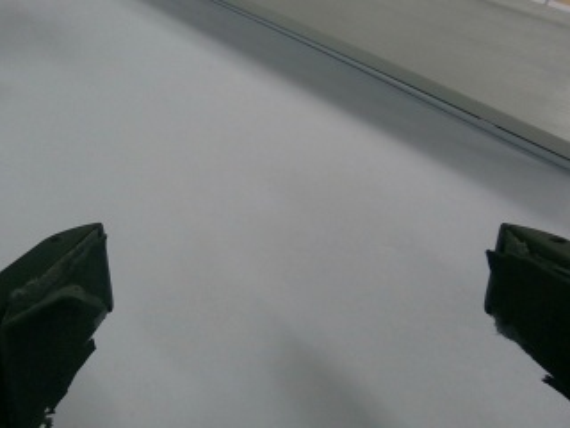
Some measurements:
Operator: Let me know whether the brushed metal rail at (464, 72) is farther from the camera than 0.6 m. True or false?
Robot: False
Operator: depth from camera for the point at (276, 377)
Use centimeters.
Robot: 15.2 cm
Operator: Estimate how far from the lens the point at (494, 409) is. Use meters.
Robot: 0.148 m
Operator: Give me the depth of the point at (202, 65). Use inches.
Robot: 11.2 in
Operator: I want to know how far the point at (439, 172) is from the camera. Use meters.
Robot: 0.223 m
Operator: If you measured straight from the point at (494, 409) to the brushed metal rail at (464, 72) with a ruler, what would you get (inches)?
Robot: 7.9 in
